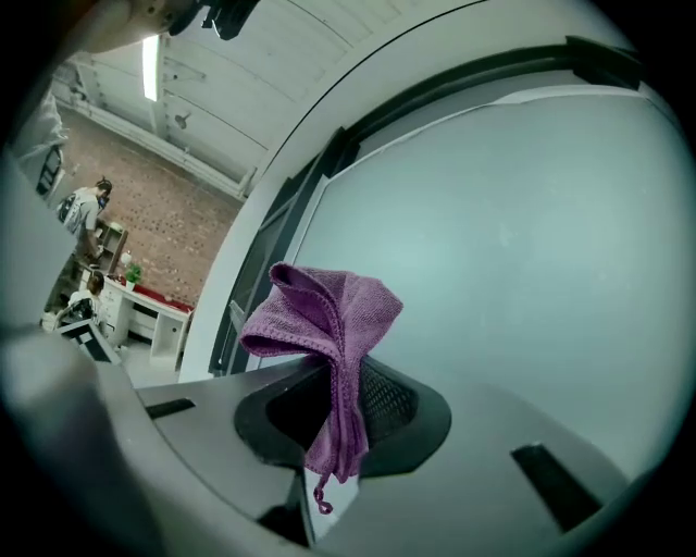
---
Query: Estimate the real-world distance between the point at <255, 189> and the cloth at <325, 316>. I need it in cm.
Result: about 194.8 cm
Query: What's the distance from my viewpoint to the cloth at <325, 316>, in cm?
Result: about 9.2 cm
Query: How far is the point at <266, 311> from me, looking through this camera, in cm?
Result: about 9.3 cm
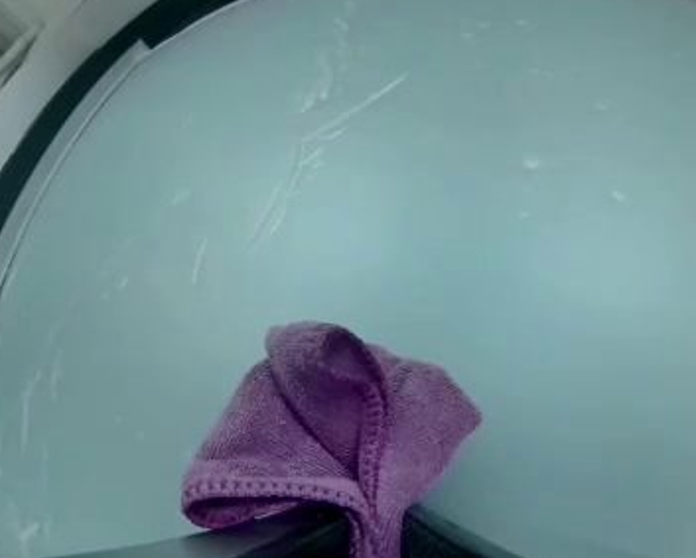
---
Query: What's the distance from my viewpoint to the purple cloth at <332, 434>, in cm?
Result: about 8.6 cm
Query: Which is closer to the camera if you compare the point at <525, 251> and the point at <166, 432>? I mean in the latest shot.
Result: the point at <525, 251>
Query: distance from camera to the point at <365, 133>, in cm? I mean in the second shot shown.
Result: about 19.3 cm
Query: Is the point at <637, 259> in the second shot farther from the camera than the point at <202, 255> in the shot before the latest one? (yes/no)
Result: no
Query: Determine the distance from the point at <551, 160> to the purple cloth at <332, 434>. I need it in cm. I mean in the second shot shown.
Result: about 17.1 cm
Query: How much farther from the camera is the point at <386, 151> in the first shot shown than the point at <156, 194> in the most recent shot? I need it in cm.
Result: 34.3 cm
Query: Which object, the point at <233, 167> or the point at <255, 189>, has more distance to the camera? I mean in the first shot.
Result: the point at <233, 167>
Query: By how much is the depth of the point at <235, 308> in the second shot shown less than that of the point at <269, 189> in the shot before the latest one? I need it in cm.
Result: 143.2 cm
